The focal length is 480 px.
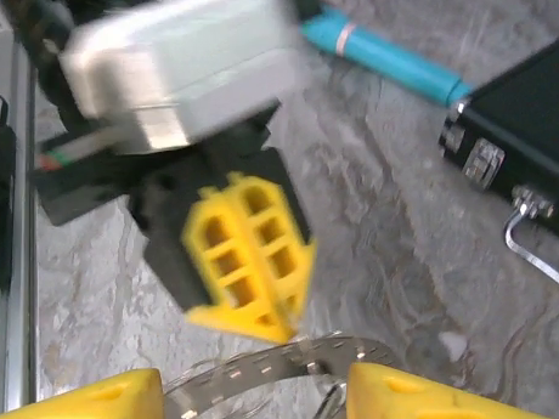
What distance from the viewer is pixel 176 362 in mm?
335

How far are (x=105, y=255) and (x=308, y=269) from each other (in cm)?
26.7

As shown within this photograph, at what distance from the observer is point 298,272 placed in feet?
0.57

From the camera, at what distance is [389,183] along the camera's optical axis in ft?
1.46

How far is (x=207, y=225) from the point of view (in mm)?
161

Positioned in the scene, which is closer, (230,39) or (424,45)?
(230,39)

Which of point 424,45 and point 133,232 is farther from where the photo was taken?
point 424,45

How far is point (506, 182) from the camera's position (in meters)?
0.41

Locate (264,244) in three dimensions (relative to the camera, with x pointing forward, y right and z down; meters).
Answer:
(0.170, -0.006, 0.013)

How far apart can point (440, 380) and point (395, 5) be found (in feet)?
1.66

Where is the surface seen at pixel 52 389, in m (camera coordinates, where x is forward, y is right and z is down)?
(0.322, -0.159, 0.126)

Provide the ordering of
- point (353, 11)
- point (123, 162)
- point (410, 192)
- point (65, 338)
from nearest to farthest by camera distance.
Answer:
1. point (123, 162)
2. point (65, 338)
3. point (410, 192)
4. point (353, 11)

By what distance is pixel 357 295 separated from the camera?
370 mm

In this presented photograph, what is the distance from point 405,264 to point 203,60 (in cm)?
32.3

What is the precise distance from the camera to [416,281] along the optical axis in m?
0.38

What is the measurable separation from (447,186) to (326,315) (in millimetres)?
175

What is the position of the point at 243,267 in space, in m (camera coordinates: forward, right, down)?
(0.164, -0.013, 0.020)

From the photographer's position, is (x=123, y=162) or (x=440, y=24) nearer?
(x=123, y=162)

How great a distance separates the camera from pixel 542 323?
14.06 inches

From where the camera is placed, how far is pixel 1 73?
1.833 feet

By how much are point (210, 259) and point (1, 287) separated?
299 millimetres

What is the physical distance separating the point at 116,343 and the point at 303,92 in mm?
328

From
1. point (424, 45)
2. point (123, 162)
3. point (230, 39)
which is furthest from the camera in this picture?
point (424, 45)
